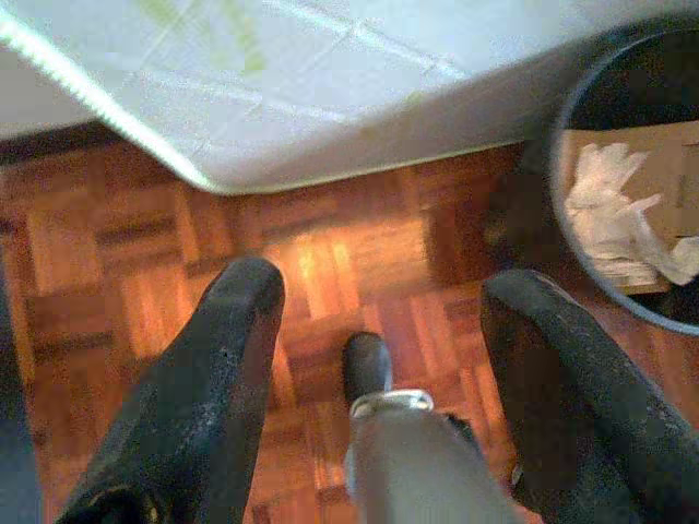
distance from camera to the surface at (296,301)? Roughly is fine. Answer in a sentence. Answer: I'd say 66 centimeters.
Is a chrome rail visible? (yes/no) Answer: no
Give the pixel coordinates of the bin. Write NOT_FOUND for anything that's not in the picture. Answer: (629,176)
